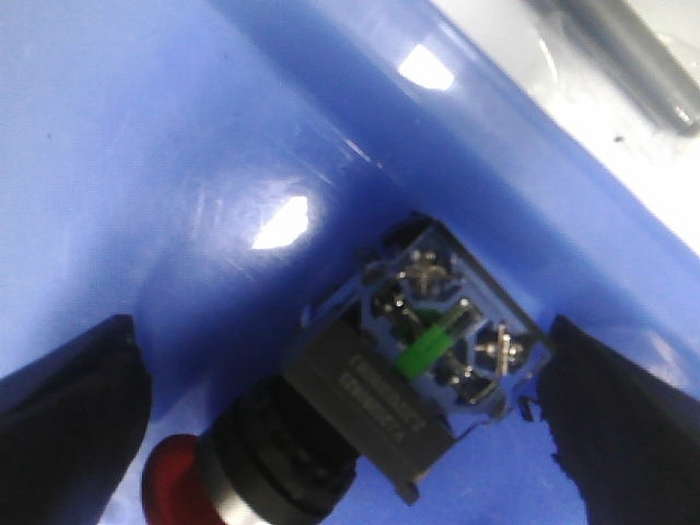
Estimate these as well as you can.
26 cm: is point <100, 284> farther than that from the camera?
no
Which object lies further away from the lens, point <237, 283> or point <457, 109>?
point <237, 283>
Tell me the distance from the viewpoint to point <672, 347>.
10.0 cm
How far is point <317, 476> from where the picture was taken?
9.9 cm
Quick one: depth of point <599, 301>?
10.3 cm
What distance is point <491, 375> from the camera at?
9.7 cm
